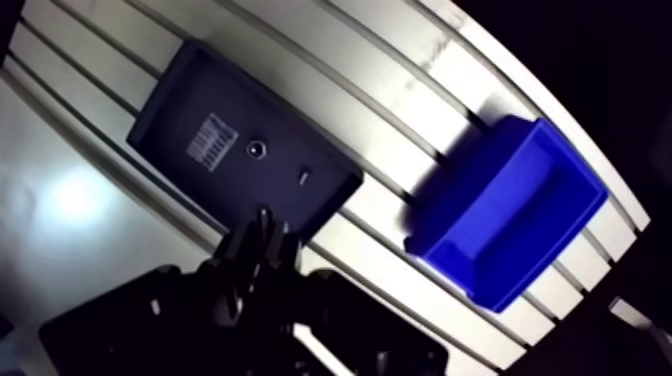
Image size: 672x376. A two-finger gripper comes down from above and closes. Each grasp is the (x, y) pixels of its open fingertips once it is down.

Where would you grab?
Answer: [[243, 99], [267, 68]]

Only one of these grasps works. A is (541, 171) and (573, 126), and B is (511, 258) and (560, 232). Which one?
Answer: A

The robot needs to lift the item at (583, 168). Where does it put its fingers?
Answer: [[484, 130], [520, 162]]

